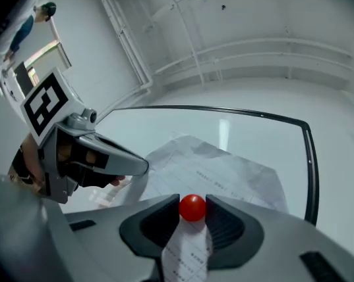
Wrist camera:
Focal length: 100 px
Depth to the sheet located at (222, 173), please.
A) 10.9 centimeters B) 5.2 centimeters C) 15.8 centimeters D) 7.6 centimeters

A

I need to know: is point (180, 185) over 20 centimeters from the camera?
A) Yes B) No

B

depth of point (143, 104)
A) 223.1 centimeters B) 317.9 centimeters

A

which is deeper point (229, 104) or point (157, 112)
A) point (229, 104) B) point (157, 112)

A

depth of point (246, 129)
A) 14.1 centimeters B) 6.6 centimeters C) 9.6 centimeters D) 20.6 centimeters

A

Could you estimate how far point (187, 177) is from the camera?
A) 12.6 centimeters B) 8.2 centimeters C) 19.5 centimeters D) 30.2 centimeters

A

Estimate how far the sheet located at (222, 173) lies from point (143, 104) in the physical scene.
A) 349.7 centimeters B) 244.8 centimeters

B

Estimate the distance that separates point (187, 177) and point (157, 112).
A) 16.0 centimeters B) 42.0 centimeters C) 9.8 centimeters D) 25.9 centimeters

D

